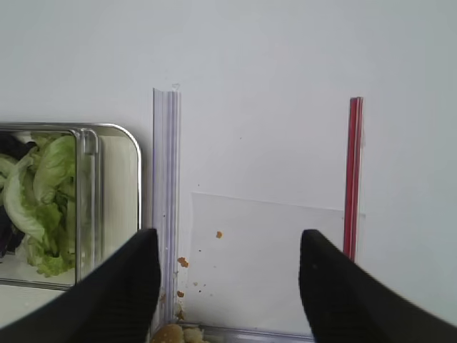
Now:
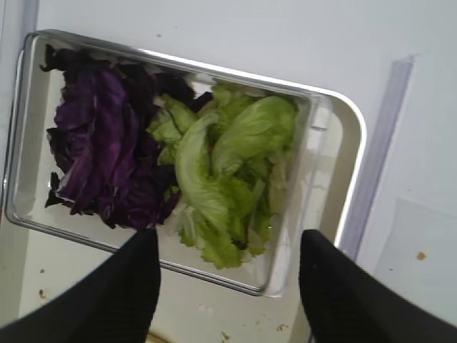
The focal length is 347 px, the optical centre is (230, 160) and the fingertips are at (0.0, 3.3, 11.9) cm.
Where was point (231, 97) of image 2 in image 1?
[46, 142]
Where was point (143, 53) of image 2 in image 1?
out of view
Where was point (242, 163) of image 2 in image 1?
[55, 190]
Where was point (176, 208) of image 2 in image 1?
[24, 237]
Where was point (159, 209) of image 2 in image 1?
[8, 240]
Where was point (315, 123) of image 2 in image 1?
[84, 150]
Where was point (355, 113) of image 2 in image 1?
[128, 134]
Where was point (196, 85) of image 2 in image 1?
[23, 138]
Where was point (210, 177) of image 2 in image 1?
[32, 206]
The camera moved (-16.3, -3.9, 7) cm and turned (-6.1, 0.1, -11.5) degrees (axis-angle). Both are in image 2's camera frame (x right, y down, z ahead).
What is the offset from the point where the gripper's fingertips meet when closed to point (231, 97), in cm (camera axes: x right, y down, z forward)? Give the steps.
Match in image 1: (46, 142)
Lens distortion: small
With the camera's turn undone = (46, 142) rotated by (6.1, -0.1, 11.5) degrees = (53, 68)
Parallax in x = 53 - 231 = -178 px
Pixels from centre = 53 - 230 = -177 px
Depth = (focal length * move right - pixels from centre * move ahead) / parallax = (347 * (-16.3) - (-177) * 7) / (-178) = (-5656.1 - (-1239)) / (-178) = -4417.1 / (-178) = 24.8 cm
Right of the camera = (x - centre x) * depth / focal length = (231 - 230) * 24.8 / 347 = 0.1 cm
Down from the camera = (y - centre y) * depth / focal length = (97 - 160) * 24.8 / 347 = -4.5 cm
Offset = (right, down, depth) - fingertips = (0.1, -4.5, 24.8) - (0.0, 3.3, 11.9) = (0.1, -7.8, 12.9) cm
Would closing now pinch that exact spot? no
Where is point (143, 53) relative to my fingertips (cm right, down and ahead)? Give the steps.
Match in image 1: out of view, so can't triangulate
Depth by eye: about 24.2 cm
Right of the camera = (x - centre x) * depth / focal length = (143 - 230) * 24.2 / 347 = -6.1 cm
Down from the camera = (y - centre y) * depth / focal length = (53 - 160) * 24.2 / 347 = -7.5 cm
Offset = (right, down, depth) - fingertips = (-6.1, -7.5, 24.2) - (0.0, 3.3, 11.9) = (-6.1, -10.8, 12.3) cm
Would closing now pinch that exact spot? no
